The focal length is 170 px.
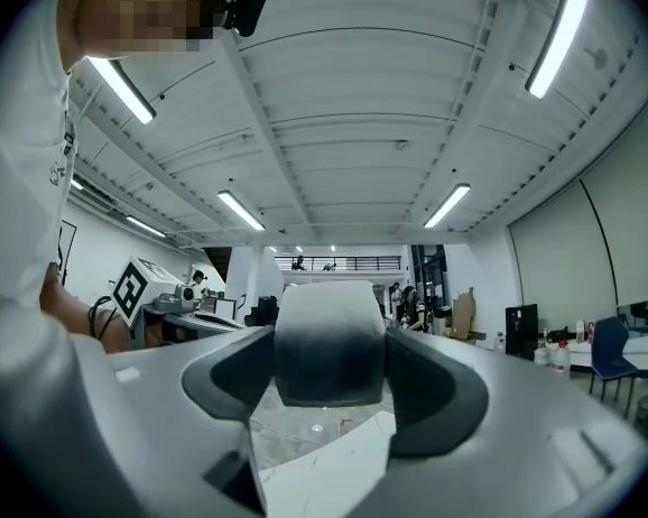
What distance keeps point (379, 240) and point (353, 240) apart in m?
0.620

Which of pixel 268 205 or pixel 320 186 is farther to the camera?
pixel 268 205

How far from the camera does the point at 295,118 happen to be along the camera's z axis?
1.320 metres

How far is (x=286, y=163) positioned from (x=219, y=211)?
2.144 metres

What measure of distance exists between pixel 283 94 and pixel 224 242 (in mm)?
4322

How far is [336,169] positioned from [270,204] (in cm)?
145.4

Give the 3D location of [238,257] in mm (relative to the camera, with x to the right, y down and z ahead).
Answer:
(-2468, -26, 4617)

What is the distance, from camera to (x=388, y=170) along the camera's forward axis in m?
1.968

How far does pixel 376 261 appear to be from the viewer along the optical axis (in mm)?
5382

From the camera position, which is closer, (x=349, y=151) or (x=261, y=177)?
(x=349, y=151)

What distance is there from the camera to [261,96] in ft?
3.547

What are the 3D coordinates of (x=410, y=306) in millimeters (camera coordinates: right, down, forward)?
(1380, 781, 2494)

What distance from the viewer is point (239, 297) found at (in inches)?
174.09

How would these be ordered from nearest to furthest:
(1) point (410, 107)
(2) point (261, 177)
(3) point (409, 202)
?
(1) point (410, 107) < (2) point (261, 177) < (3) point (409, 202)

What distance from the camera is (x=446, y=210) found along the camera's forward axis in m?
2.108

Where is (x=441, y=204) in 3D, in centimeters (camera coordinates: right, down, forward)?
(168.8, -76.5, 205.7)

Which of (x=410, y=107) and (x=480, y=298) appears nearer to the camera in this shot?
(x=410, y=107)

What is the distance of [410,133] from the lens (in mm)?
1374

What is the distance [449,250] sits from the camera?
14.822 ft

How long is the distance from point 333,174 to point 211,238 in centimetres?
431.0

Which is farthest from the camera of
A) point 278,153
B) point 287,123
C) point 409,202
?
point 409,202

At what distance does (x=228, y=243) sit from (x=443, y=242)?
18.837 feet

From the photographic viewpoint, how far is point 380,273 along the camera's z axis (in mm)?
5352
